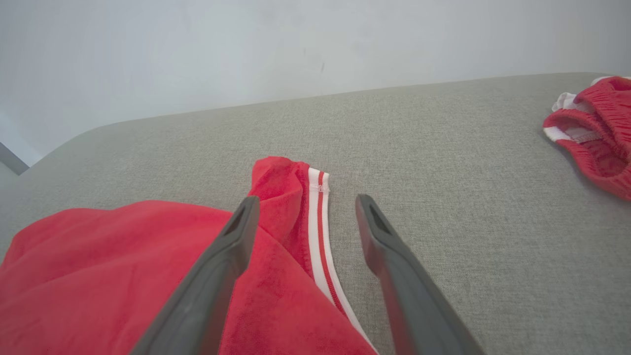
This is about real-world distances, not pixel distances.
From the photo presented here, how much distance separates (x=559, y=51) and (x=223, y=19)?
2.143 ft

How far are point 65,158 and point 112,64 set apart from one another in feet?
1.098

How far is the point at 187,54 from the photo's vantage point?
538 mm

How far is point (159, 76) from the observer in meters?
0.584

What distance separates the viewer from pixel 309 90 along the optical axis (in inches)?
21.65

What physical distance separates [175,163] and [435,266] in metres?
0.298

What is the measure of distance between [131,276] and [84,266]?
61 millimetres

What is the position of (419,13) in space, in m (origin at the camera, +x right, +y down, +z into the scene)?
(0.190, -0.327, 0.424)

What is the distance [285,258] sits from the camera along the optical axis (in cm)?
16.0

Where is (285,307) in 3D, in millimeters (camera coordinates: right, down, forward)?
(-17, 65, 137)

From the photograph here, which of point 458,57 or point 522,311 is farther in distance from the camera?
point 458,57

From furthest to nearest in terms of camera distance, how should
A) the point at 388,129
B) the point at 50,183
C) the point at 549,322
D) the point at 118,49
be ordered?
1. the point at 118,49
2. the point at 50,183
3. the point at 388,129
4. the point at 549,322

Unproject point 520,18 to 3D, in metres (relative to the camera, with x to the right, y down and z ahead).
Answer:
(0.363, -0.311, 0.401)

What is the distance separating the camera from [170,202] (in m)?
0.216

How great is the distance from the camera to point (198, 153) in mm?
302

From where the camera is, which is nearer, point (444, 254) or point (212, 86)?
point (444, 254)

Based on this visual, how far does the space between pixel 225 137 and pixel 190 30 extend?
1.174ft

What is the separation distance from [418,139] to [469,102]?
0.347 ft

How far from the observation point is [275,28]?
478mm

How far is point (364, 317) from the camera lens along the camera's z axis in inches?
5.62

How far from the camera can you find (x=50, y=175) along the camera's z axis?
13.96 inches

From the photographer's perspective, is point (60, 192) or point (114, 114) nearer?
point (60, 192)

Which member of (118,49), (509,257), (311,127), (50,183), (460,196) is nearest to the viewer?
(509,257)
